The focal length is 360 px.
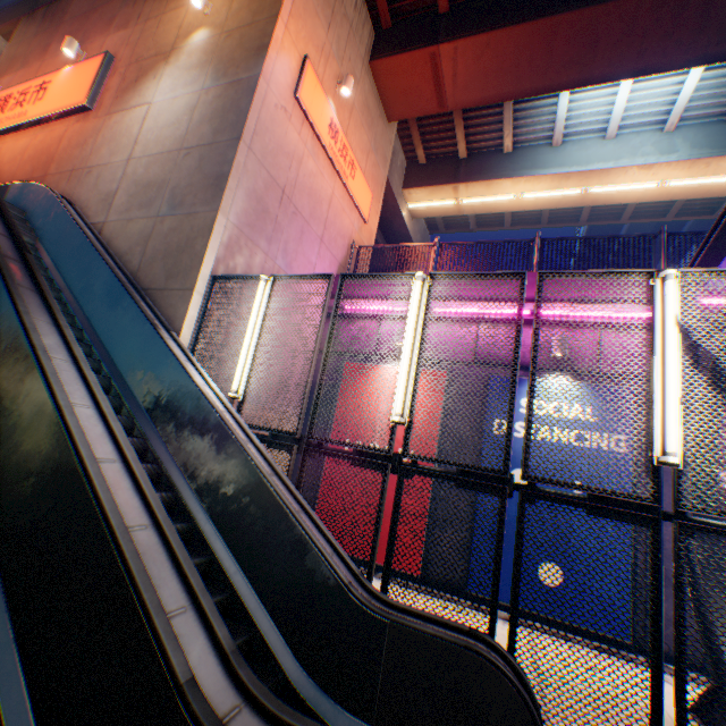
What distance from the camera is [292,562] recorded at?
359 centimetres

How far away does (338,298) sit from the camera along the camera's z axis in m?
5.15

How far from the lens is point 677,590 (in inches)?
121

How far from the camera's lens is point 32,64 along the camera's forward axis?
1137 centimetres

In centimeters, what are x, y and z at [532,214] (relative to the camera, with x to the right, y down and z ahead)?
(881, -769, 1886)

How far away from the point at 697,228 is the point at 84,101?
48308mm

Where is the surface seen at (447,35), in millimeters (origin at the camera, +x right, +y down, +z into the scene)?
(2405, -9311, 10328)

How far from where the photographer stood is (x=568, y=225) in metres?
18.6

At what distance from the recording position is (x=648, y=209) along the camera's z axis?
55.8ft

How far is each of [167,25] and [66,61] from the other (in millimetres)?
4113

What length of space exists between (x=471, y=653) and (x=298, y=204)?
27.7 feet

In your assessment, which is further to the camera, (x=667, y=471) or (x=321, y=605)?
(x=667, y=471)

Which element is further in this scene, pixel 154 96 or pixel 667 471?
pixel 154 96

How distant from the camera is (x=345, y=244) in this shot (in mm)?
10719

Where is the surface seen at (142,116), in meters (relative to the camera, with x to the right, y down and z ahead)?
(-4.90, -5.48, 8.06)

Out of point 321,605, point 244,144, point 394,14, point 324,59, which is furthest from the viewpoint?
point 394,14

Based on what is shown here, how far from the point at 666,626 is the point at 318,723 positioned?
7.19 meters

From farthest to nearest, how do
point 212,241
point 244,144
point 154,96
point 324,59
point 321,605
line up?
point 324,59
point 154,96
point 244,144
point 212,241
point 321,605

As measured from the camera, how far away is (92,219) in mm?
7605

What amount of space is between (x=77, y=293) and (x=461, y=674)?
7.47 meters

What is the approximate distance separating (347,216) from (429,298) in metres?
7.12

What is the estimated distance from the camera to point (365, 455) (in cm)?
447

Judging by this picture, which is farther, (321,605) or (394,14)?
(394,14)
